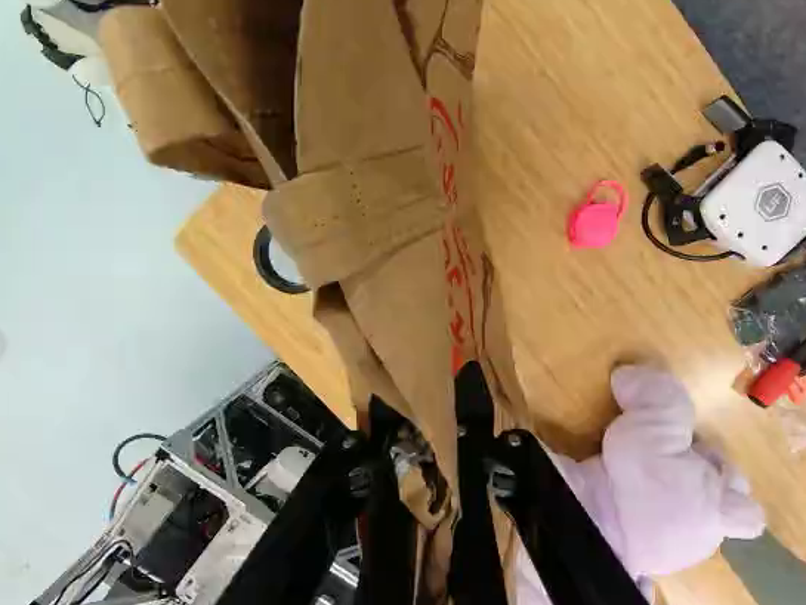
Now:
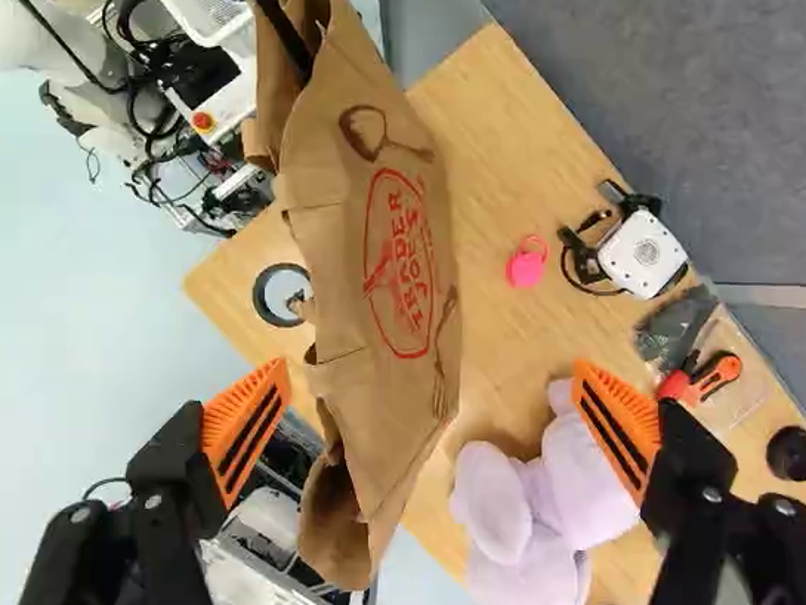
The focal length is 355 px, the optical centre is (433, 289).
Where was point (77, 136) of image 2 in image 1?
[68, 70]
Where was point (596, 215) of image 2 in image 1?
[701, 149]
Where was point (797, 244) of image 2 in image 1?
out of view
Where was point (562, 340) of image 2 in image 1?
[636, 316]
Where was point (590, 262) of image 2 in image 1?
[686, 215]
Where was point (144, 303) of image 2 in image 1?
[172, 255]
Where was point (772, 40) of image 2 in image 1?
out of view
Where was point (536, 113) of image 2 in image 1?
[623, 0]
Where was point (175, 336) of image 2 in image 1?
[205, 288]
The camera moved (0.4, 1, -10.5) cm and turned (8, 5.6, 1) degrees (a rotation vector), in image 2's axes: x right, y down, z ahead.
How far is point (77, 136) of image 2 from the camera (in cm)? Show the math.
Match in image 1: (68, 70)
Lens distortion: too large to triangulate
Estimated depth ≈ 64.3 cm
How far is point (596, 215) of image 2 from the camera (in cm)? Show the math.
Match in image 1: (701, 149)
Lens distortion: small
With the camera's turn undone = (701, 149) rotated by (-8, -5.6, -1) degrees = (639, 207)
Shift in x = 639 - 596 = 43 px
Pixels from centre = 639 - 433 = 206 px
Depth = (focal length × move right - pixels from centre × move ahead) / shift = (355 × 0.4 - 206 × (-10.5)) / 43 = (142 - (-2163)) / 43 = 2305 / 43 = 53.6 cm
